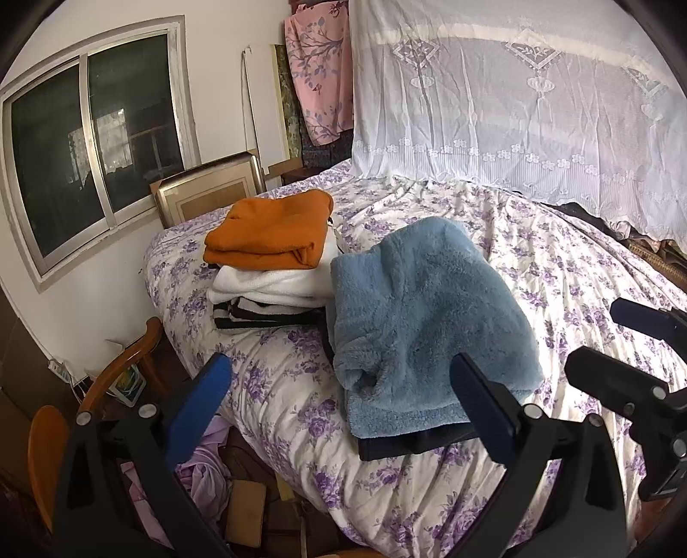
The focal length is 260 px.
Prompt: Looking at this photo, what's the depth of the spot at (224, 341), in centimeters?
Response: The depth is 34.8cm.

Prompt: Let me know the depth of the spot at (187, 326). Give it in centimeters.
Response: 39.6cm, roughly.

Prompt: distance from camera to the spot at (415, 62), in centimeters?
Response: The depth is 68.9cm.

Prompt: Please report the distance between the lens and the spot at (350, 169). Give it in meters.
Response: It's roughly 0.994m from the lens.

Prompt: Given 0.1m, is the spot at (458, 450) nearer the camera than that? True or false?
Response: False.

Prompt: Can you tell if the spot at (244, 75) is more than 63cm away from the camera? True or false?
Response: True.

